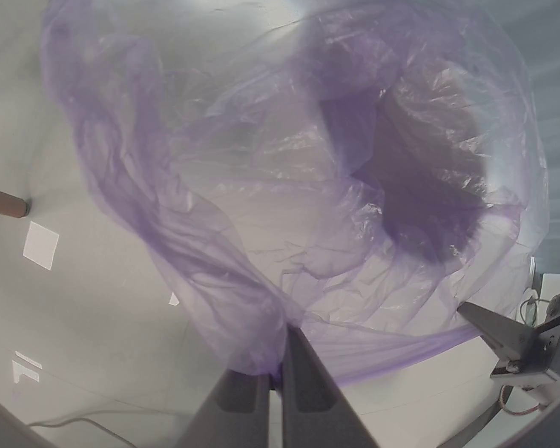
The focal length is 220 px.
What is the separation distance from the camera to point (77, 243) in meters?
0.22

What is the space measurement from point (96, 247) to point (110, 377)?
0.18 metres

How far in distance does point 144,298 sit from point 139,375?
4.55 inches

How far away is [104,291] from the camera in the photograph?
232 mm

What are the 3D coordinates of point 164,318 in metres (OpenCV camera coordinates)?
(-0.150, 0.126, 0.256)

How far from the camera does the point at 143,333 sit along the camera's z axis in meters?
0.24

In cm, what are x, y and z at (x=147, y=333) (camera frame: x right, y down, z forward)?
(-17.3, 14.8, 24.7)

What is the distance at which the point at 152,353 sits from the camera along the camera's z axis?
246 millimetres

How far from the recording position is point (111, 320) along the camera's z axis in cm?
23.1

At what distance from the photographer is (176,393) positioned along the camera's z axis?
0.25 meters

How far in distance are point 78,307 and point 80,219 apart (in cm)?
11.8

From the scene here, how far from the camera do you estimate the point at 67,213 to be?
218mm

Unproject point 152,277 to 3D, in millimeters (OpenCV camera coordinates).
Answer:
(-162, 71, 254)

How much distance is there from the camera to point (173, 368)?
0.25 m

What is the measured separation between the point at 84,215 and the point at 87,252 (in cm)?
4.9

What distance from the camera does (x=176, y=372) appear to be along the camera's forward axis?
0.25 metres

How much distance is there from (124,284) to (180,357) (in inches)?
4.91

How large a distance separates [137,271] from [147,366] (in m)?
0.14
